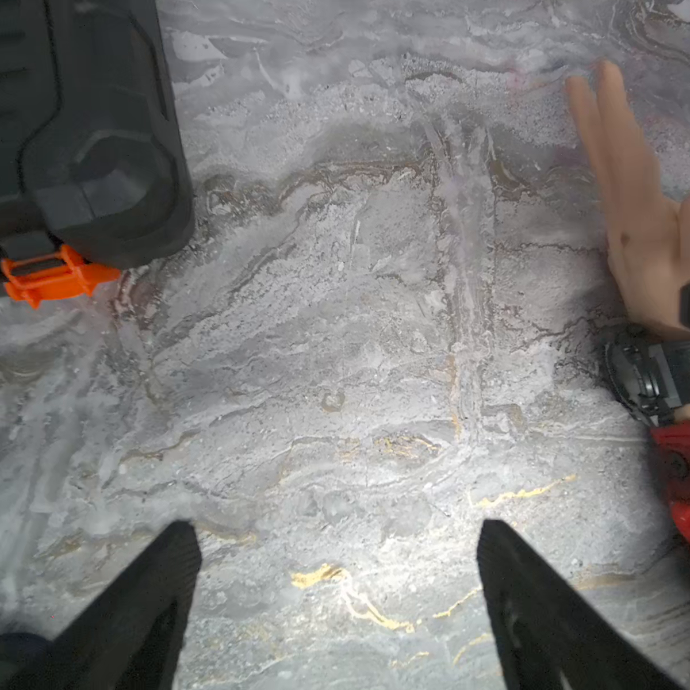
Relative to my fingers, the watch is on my right.
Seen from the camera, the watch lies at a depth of 20 cm.
